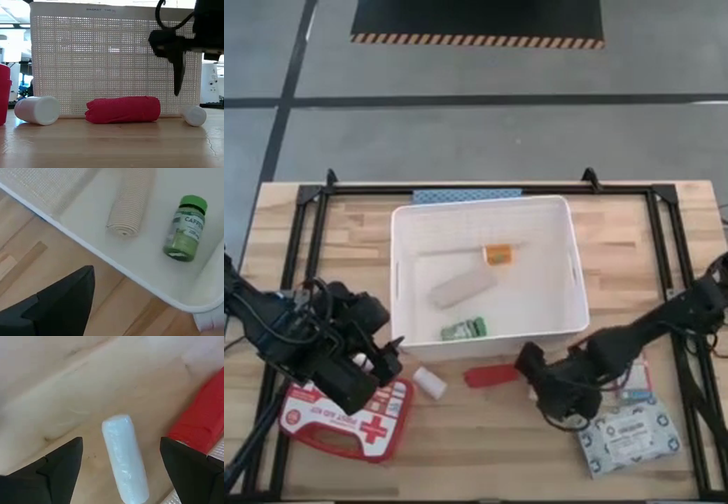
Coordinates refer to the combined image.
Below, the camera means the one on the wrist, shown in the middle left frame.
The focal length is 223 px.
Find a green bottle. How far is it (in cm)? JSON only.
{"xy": [185, 228], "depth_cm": 33.5}
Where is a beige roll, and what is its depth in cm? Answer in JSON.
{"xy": [133, 192], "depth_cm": 38.1}
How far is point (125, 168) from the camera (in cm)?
41.0
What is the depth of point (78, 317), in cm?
8.6
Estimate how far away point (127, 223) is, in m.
0.363
